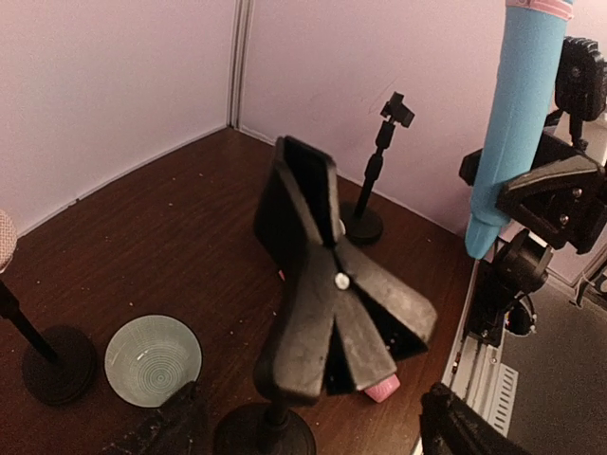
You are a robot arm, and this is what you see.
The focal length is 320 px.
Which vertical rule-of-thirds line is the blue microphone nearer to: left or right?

right

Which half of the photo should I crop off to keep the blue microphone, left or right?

left

